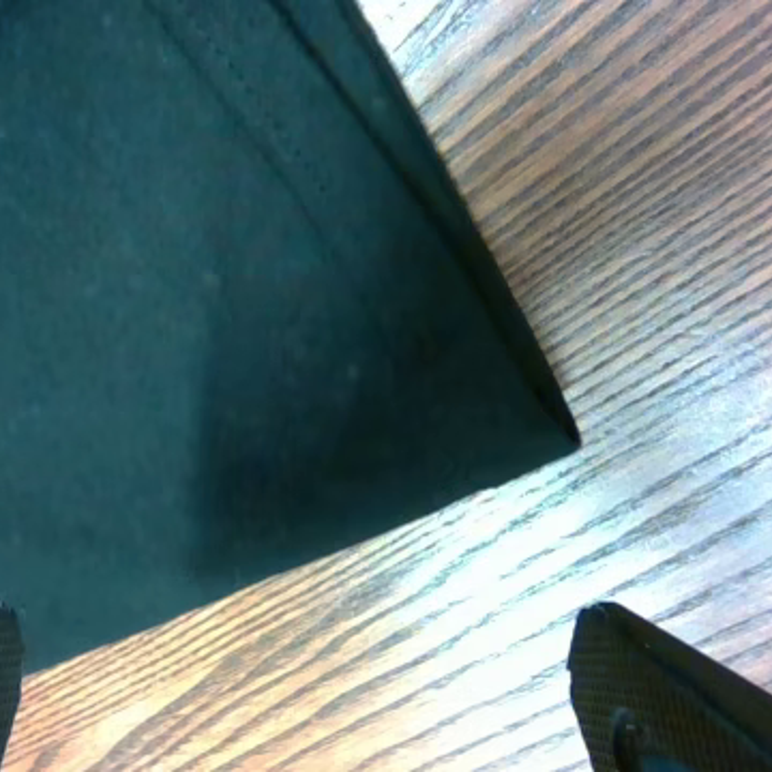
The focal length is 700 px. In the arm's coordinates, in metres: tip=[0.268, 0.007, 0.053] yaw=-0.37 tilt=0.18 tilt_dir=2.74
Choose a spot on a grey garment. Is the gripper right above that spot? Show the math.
Grey garment: pixel (88, 363)
Spot straight below the gripper: (347, 427)
Offset right in the picture ≈ -0.060 m
Offset up in the picture ≈ 0.010 m
Picture right, in the arm's axes = (cos(yaw), sin(yaw)) = (cos(-0.37), sin(-0.37)) = (0.932, -0.362)
Picture up, in the arm's axes = (-sin(yaw), cos(yaw)) = (0.362, 0.932)
Move = offset right * picture right + offset up * picture up = -0.060 * (0.932, -0.362) + 0.010 * (0.362, 0.932) = (-0.052, 0.031) m
Goal = tip + move = (0.268, 0.007) + (-0.052, 0.031) = (0.216, 0.038) m
Length of the move = sqrt((-0.052)^2 + 0.031^2) = 0.061 m
Lined up (within 0.02 m)? 0.061 >= 0.02, so no
